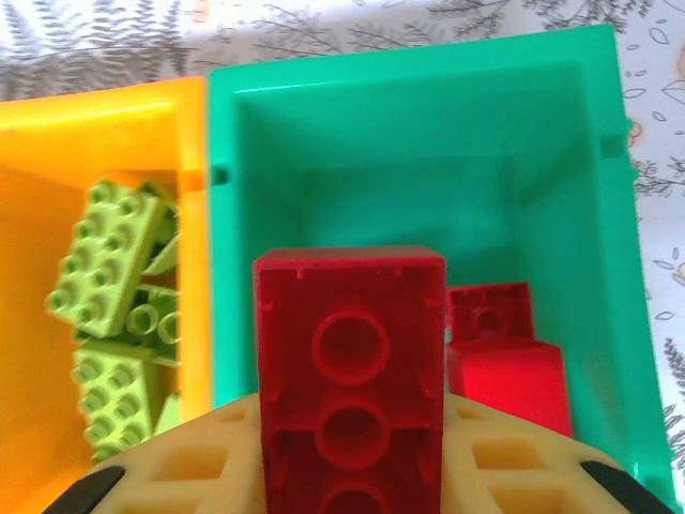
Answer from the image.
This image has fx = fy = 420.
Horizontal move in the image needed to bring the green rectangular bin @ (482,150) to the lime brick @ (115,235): left.
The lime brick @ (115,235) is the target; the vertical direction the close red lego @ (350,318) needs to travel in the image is up.
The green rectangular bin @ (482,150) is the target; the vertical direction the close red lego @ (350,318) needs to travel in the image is up.
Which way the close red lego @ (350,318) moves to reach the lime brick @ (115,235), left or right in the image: left.
